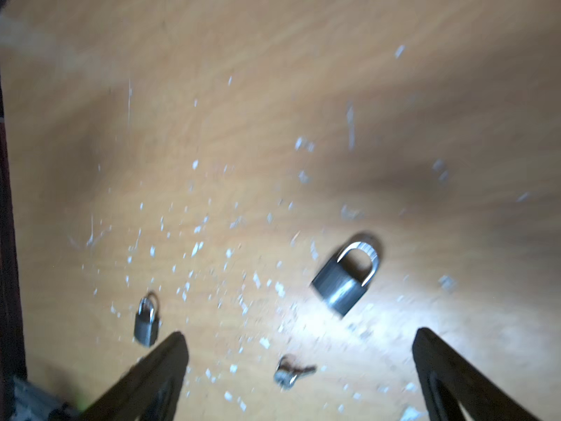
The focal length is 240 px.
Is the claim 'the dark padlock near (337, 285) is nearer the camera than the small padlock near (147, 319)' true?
yes
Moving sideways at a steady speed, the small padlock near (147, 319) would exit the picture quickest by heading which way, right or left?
left
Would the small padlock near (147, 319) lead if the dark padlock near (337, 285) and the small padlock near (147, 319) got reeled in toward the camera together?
no
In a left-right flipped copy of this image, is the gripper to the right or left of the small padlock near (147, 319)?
left
